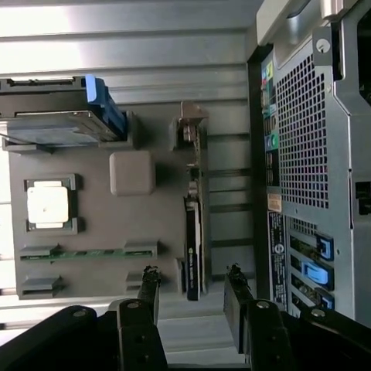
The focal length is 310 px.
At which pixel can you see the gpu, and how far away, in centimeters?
(192, 231), 26.4 centimeters

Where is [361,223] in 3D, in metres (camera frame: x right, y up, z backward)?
(0.104, -0.023, -0.181)

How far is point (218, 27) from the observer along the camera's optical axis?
34.1 centimetres

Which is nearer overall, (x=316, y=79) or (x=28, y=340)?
(x=28, y=340)

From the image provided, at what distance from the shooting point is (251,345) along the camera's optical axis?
8.0 cm

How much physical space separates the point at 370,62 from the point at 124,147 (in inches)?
11.06

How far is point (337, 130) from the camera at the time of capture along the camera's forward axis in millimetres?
192

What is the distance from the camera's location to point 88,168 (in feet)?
1.08

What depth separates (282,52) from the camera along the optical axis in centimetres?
27.4

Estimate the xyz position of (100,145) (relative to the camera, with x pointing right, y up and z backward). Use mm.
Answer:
(-83, 40, -295)

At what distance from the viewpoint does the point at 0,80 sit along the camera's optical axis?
181 mm

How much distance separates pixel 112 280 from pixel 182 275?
89 millimetres

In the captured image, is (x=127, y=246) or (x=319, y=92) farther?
(x=127, y=246)

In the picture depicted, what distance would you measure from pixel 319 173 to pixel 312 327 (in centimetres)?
14.5

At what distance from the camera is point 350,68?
0.637ft

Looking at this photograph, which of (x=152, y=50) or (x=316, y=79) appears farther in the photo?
(x=152, y=50)

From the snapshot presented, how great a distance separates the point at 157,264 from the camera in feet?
1.11

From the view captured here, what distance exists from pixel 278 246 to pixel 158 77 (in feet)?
0.75
